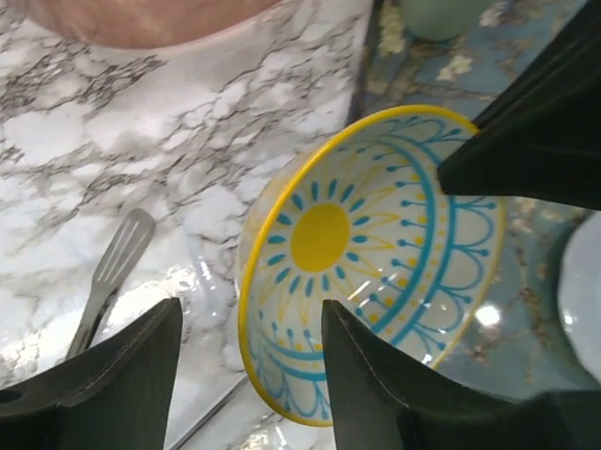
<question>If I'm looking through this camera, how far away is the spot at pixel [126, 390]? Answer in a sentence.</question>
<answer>The spot at pixel [126, 390] appears at a camera distance of 8.8 cm.</answer>
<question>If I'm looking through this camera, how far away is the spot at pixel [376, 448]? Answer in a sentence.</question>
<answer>The spot at pixel [376, 448] appears at a camera distance of 7.1 cm.</answer>
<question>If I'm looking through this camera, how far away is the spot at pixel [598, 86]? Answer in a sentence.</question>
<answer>The spot at pixel [598, 86] appears at a camera distance of 12.6 cm.</answer>
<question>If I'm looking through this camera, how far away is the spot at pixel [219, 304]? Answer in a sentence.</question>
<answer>The spot at pixel [219, 304] appears at a camera distance of 32.0 cm.</answer>
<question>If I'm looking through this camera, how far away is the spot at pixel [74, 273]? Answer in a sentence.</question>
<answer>The spot at pixel [74, 273] appears at a camera distance of 31.2 cm.</answer>
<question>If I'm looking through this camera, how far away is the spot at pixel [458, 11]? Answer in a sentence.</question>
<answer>The spot at pixel [458, 11] appears at a camera distance of 32.4 cm.</answer>
